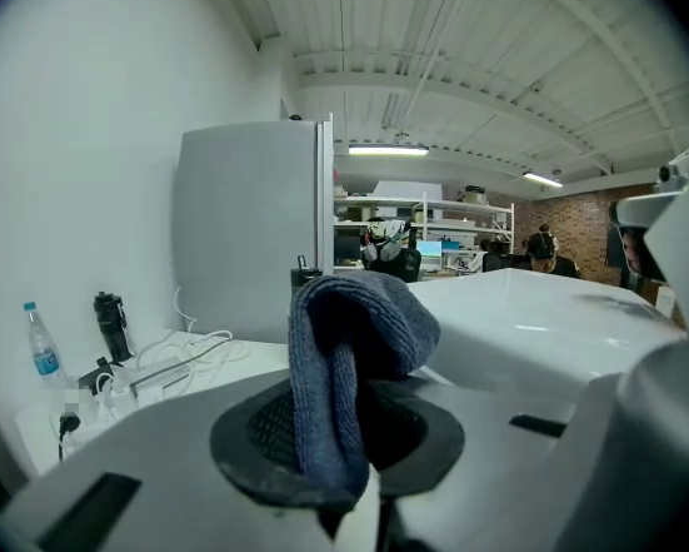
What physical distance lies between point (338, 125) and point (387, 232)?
231.3 cm

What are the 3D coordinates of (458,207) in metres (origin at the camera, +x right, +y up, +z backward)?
(2.092, 1.247, -3.107)

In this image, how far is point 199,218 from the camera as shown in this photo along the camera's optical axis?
1.696ft

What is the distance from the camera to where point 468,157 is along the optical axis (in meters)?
2.974

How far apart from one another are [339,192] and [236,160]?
2.672 metres

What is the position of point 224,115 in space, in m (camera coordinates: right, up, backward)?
(-0.662, 0.916, -0.753)

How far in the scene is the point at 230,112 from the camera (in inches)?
31.31

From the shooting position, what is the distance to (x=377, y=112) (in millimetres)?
2105

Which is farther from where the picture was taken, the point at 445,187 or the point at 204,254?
the point at 445,187

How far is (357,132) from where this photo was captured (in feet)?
8.650

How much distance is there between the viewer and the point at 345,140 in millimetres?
2915

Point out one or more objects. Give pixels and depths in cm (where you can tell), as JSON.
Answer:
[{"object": "grey cabinet", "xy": [246, 232], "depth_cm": 55.5}, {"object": "cloth", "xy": [349, 338]}]

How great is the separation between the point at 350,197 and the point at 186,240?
9.278 feet

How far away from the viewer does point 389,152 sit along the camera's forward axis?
2.484m

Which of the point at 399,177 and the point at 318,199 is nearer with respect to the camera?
the point at 318,199

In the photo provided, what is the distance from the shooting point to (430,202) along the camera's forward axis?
3002 millimetres

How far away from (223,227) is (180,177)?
0.259 meters

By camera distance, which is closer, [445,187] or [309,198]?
[309,198]
